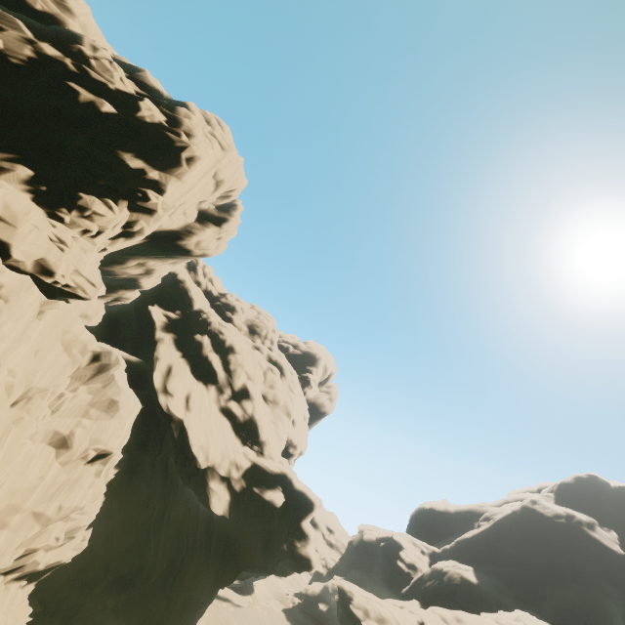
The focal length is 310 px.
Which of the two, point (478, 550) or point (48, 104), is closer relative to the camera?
point (48, 104)

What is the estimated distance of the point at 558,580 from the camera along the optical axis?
4869cm

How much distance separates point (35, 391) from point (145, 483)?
13.8m

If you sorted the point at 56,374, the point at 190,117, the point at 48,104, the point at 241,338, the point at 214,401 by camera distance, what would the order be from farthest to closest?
the point at 241,338 > the point at 214,401 > the point at 190,117 > the point at 48,104 > the point at 56,374

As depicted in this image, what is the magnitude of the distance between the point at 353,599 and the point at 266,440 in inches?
720

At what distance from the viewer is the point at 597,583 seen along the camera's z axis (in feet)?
152

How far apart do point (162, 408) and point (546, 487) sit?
92.2 meters

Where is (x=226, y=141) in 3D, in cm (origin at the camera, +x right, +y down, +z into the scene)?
(-720, -1429, 2605)

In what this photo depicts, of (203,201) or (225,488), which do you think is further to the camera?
(203,201)

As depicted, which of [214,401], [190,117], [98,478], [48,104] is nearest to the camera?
[48,104]

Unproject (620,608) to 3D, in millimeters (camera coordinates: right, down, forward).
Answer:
(43504, 41850, 44125)

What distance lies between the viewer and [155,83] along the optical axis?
21.2m

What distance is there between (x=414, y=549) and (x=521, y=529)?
19.7 m

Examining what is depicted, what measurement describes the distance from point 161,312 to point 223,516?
957 inches

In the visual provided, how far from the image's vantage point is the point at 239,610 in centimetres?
4803

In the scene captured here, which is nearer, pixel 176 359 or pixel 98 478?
pixel 98 478

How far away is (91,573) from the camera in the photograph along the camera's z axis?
1870cm

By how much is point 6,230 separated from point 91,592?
21.0m

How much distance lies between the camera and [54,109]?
15789mm

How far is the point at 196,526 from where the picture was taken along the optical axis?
25.2 metres

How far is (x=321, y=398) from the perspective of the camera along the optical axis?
7181 centimetres

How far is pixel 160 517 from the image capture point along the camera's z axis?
76.7 ft

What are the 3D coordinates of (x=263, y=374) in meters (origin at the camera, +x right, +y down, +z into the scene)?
(-6.44, 8.10, 40.81)
